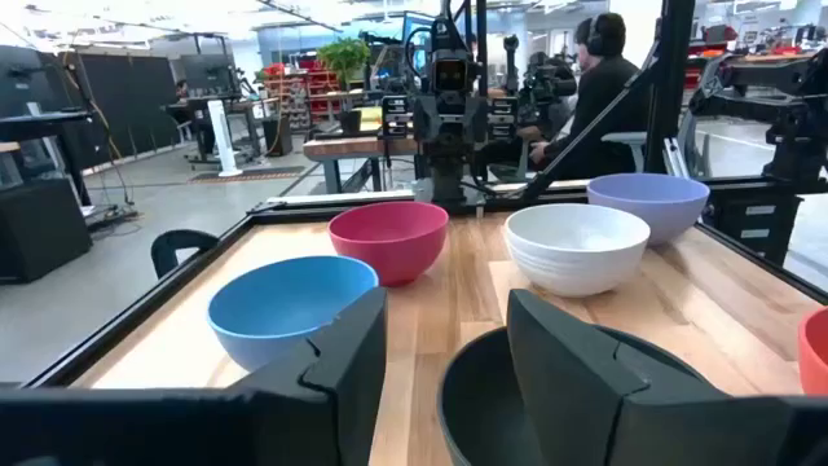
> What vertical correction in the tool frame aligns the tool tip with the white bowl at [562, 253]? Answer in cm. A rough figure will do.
10 down
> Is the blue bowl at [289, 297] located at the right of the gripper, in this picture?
No.
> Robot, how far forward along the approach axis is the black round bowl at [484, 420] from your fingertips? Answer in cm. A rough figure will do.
11
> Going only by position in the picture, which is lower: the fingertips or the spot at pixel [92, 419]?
The spot at pixel [92, 419].
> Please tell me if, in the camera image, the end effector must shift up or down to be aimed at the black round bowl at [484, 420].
down
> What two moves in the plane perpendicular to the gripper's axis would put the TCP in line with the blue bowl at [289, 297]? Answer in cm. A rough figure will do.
14 left, then 15 down
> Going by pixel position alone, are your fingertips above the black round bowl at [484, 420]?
Yes.
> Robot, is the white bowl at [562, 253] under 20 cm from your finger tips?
No.
